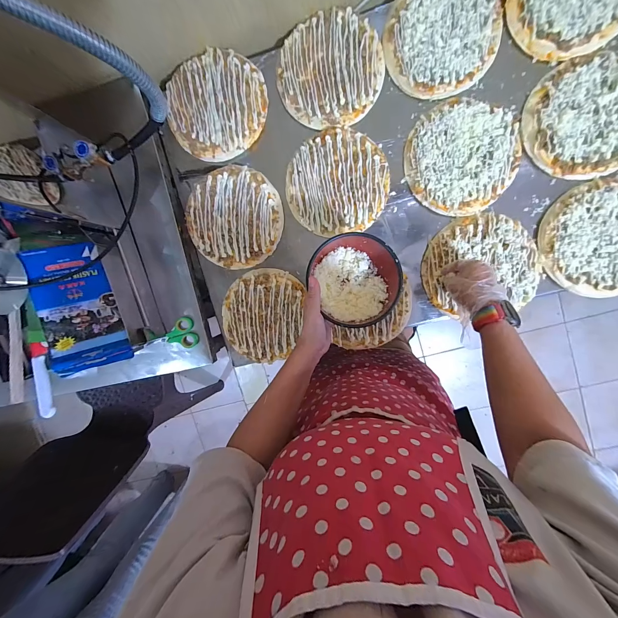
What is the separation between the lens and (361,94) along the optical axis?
1.707 feet

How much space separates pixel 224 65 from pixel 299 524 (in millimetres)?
728

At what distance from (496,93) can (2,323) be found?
1062mm

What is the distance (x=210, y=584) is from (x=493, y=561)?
0.191 meters

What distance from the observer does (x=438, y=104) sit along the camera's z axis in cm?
50.8

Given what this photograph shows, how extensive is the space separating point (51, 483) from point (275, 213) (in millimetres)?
1291

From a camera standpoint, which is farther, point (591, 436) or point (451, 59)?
point (591, 436)

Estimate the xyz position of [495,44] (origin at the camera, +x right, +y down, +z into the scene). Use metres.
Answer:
(0.334, -0.473, 0.488)

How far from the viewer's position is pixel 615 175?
0.489 metres

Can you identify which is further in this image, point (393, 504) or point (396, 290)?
point (396, 290)

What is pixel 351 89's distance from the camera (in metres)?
0.521

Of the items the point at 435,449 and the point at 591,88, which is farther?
the point at 591,88

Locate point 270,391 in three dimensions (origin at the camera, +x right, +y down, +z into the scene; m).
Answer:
(-0.057, 0.120, 0.397)

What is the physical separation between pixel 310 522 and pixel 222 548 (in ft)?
0.263

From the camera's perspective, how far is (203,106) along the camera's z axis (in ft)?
1.775

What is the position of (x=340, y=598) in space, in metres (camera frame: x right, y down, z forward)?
(0.017, 0.154, 0.145)

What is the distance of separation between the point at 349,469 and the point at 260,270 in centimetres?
43.1

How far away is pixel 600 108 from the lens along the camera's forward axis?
1.532 ft

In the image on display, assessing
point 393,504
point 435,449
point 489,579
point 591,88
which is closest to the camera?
point 489,579

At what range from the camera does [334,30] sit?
0.512 metres

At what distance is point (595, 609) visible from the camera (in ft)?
0.500

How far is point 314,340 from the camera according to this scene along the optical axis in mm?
410

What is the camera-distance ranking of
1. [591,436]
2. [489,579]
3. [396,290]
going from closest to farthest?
1. [489,579]
2. [396,290]
3. [591,436]
